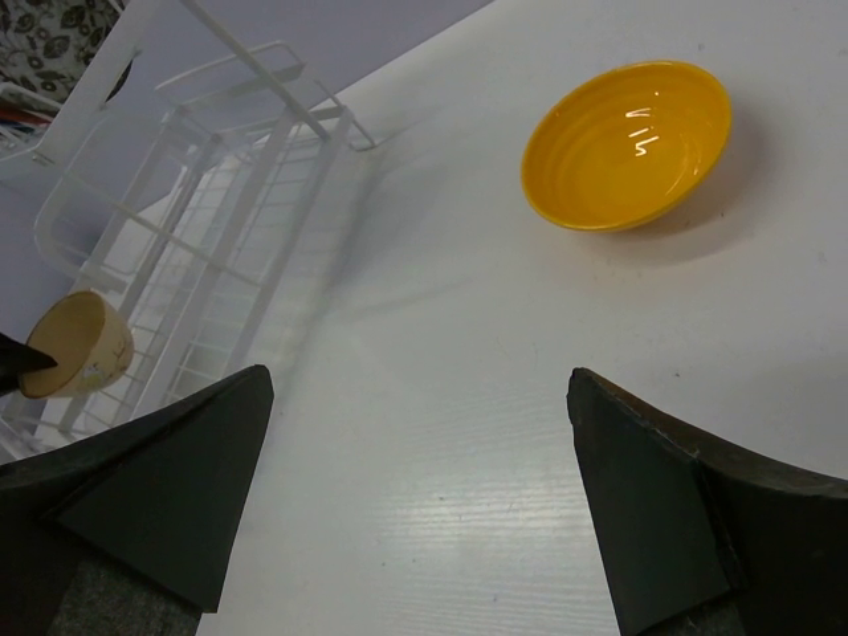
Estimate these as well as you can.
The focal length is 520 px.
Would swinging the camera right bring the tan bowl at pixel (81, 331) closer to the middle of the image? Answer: no
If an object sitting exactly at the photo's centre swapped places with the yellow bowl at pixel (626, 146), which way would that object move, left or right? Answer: right
